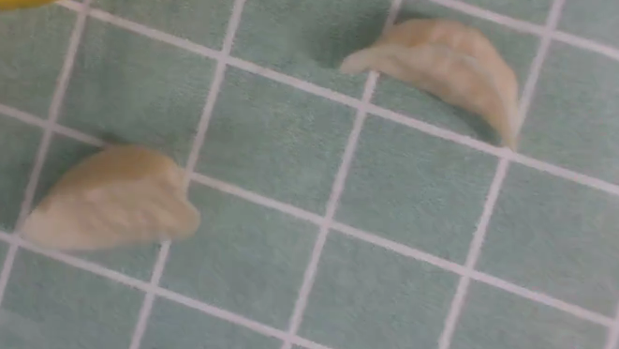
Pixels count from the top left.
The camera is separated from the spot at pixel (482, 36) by 0.268 m.
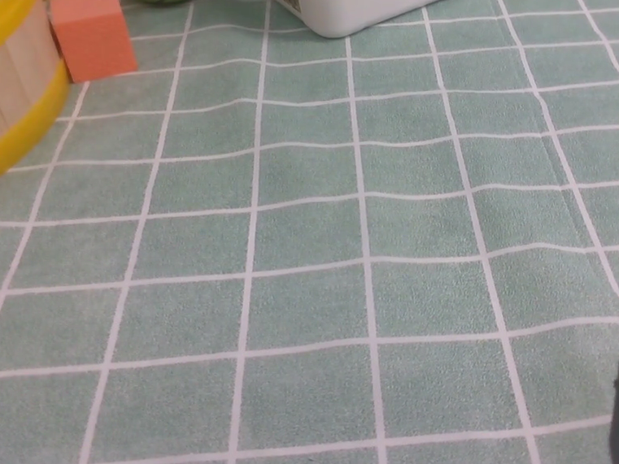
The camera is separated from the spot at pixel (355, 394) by 0.254 m.
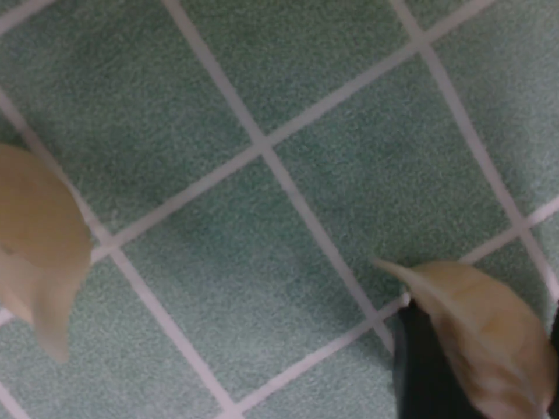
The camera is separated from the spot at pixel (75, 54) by 0.111 m.
